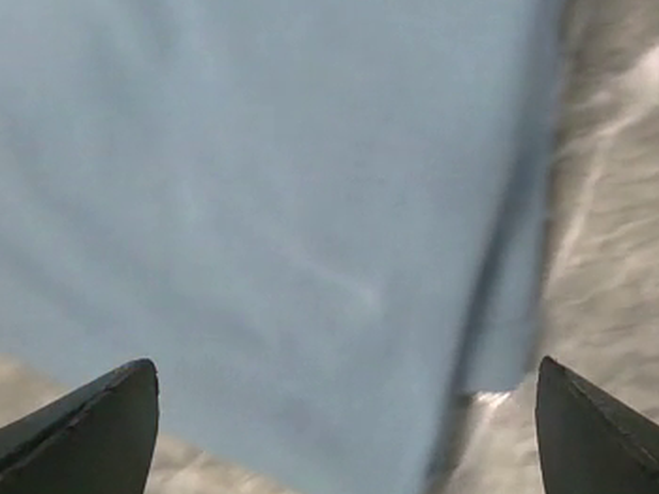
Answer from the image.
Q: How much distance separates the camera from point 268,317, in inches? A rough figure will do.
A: 11
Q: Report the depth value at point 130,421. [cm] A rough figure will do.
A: 13
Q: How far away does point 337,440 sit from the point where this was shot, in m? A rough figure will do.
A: 0.29
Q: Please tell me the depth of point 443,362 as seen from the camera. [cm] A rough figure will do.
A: 26
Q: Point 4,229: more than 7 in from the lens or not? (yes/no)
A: yes
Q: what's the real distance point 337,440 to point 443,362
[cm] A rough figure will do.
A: 6
